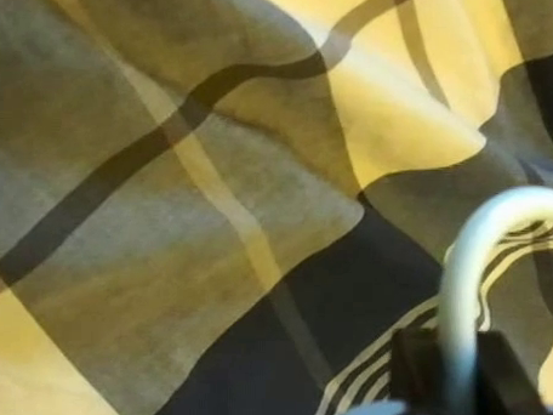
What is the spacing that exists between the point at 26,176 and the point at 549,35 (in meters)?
0.280

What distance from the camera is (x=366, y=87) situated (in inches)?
13.44

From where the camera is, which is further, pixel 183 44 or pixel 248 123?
pixel 248 123

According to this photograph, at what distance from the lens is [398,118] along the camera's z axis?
357mm

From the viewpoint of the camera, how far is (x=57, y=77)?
0.276 meters

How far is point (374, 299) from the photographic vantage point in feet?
1.237

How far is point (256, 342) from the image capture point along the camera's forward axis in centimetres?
33.9

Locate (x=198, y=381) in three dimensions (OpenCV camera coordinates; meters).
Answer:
(-0.029, 0.064, 0.321)

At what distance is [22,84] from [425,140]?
0.553 ft

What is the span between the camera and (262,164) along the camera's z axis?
0.326m

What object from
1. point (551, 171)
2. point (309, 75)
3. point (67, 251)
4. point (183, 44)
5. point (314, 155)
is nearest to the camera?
point (67, 251)

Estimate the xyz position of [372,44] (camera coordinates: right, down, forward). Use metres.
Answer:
(0.039, -0.066, 0.372)

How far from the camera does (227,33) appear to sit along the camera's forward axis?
308mm

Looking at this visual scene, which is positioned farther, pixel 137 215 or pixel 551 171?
pixel 551 171

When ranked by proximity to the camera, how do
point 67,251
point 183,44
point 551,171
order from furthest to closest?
point 551,171, point 183,44, point 67,251

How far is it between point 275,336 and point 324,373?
0.035 metres

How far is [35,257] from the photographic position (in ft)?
0.905

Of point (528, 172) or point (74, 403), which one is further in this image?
point (528, 172)

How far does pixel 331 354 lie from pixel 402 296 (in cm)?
4.3

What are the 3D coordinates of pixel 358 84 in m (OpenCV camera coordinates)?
(0.030, -0.045, 0.338)

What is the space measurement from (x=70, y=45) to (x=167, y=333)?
0.102 meters

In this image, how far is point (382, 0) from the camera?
37.1cm
